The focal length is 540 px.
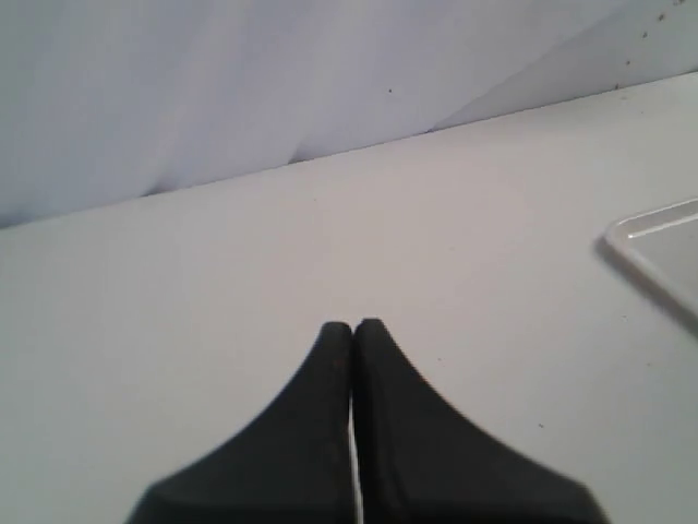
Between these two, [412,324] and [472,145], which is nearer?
[412,324]

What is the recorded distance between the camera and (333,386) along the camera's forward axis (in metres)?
0.086

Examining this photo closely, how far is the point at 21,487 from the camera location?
0.365 m

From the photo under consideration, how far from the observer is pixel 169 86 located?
2.187 feet

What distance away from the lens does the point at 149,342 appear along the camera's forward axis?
46.9 cm

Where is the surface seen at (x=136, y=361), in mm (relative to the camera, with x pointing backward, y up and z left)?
(-450, -103, 175)

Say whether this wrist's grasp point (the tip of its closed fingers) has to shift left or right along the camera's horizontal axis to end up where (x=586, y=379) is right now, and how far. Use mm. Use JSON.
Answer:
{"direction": "right", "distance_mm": 144}

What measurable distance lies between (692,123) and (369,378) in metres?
0.617

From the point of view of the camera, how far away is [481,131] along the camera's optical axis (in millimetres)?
687

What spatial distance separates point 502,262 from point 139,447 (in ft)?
1.008

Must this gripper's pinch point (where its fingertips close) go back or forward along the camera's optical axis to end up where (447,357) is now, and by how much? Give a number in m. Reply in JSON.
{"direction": "forward", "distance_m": 0.252}

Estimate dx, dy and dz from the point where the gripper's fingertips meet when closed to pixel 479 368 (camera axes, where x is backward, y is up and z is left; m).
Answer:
(-0.238, -0.055, -0.086)

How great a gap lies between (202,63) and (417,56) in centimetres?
26.3

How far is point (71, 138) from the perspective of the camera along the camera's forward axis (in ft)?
2.293

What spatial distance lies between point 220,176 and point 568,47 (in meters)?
0.480

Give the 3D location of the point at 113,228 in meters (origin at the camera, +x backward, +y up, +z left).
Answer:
(-0.692, 0.012, 0.299)

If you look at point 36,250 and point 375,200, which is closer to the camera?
point 375,200

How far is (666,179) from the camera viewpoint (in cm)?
49.4

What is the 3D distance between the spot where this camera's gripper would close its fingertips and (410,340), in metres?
0.283

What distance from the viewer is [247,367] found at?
413mm

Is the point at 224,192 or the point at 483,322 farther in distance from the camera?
the point at 224,192

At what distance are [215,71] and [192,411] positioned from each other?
42.8 cm

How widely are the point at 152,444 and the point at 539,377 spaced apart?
0.262 m

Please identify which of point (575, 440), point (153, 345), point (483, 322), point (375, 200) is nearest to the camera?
point (575, 440)

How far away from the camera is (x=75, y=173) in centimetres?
72.9

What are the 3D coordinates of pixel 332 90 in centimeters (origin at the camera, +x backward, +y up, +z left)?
(-68.5, 18.8, 1.9)

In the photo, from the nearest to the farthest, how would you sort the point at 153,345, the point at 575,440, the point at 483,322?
the point at 575,440, the point at 483,322, the point at 153,345
